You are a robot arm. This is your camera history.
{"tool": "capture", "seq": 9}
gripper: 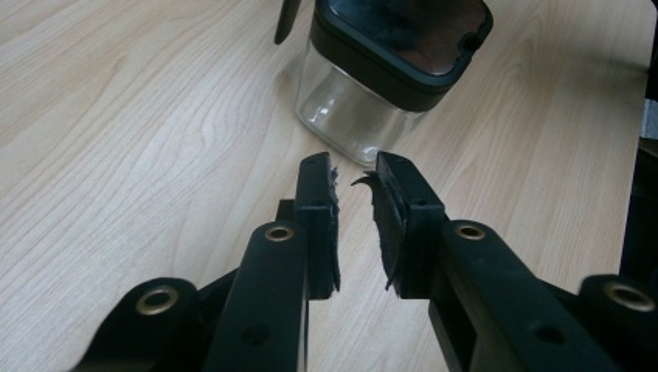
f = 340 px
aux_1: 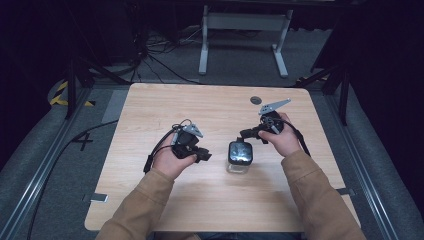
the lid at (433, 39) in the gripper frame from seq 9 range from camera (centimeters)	15.0
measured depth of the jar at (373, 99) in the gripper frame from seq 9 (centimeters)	16.1
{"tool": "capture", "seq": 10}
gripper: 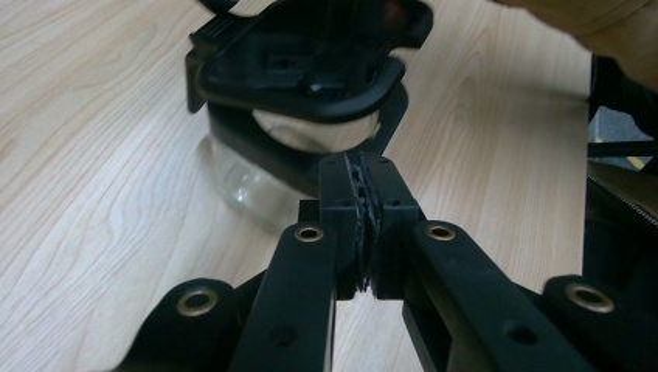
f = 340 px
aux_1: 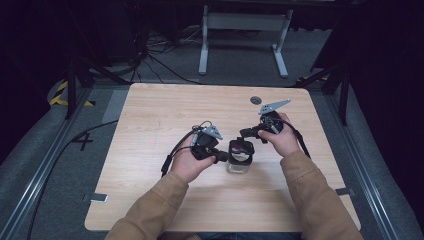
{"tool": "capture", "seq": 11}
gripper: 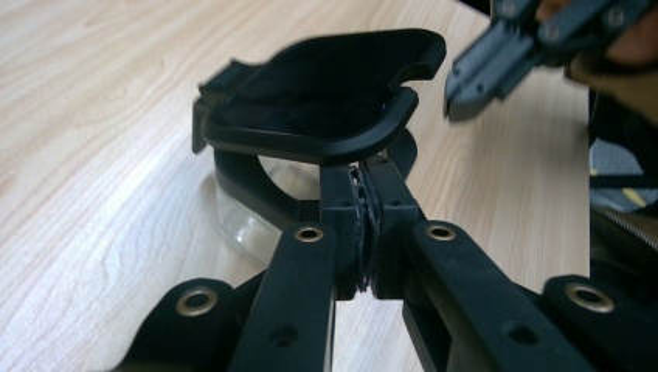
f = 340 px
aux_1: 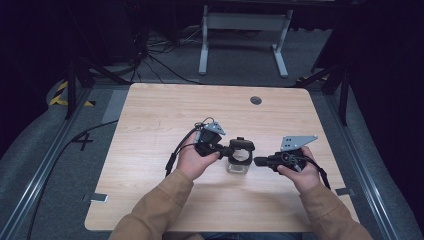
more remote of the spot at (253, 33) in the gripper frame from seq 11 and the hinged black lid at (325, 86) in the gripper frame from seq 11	spot at (253, 33) in the gripper frame from seq 11
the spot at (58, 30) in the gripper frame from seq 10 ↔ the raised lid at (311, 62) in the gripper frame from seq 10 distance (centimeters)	20.0
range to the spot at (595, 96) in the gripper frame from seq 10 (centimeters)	33.4
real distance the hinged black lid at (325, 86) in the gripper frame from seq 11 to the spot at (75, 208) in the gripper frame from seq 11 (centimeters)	15.6
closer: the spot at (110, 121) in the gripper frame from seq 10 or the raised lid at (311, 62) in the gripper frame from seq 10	raised lid at (311, 62) in the gripper frame from seq 10
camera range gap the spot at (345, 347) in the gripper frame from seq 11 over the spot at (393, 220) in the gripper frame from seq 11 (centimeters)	10.0
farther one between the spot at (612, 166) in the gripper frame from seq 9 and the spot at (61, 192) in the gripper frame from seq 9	spot at (612, 166) in the gripper frame from seq 9
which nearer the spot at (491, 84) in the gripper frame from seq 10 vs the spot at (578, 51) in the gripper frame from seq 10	spot at (491, 84) in the gripper frame from seq 10
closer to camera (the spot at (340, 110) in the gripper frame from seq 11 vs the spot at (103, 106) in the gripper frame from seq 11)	spot at (340, 110) in the gripper frame from seq 11
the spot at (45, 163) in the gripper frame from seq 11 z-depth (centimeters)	19.1
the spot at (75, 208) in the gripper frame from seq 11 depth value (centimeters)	18.3
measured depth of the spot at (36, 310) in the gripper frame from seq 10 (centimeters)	15.6
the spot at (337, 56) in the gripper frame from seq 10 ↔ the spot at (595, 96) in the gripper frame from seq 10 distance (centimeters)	32.5
